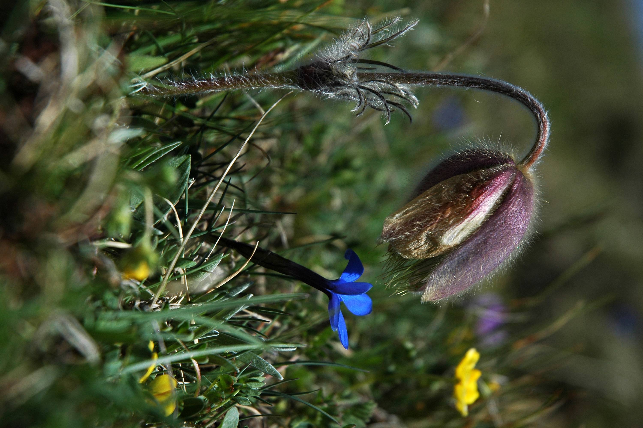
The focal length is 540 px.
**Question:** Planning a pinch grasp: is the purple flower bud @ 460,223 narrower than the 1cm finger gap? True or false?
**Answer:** false

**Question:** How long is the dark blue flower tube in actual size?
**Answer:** roughly 2.9cm

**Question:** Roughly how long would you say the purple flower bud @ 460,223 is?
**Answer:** roughly 3.1cm

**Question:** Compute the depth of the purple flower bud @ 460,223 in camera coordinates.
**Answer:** roughly 9.7cm

